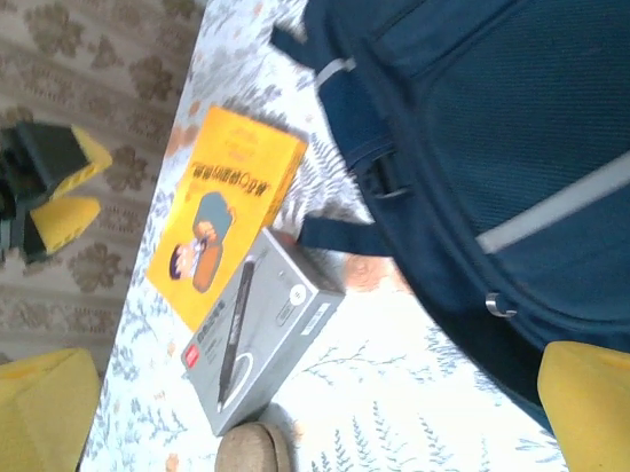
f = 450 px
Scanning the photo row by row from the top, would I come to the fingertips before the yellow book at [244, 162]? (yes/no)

No.

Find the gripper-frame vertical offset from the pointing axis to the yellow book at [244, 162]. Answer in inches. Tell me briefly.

Move 3.4 in down.

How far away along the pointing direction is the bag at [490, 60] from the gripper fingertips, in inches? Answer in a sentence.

Measured along the approach axis, the fingertips are short of the bag at [490, 60] by 6.5 in.

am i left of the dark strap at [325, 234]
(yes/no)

Yes

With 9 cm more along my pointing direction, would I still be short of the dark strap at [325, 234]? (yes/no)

Yes

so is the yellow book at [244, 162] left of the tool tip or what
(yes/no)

Yes

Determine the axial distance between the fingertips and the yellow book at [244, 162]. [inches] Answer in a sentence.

For the fingertips to be even with the yellow book at [244, 162], the arm must advance 13.7 in.

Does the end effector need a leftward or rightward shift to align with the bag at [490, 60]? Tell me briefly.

The bag at [490, 60] is positioned to the gripper's right.

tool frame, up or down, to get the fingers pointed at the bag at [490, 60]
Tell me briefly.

Move the gripper up.

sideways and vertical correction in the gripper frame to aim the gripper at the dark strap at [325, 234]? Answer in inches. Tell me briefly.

Go 0.4 in right and 3.9 in down.

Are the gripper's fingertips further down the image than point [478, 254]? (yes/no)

Yes.

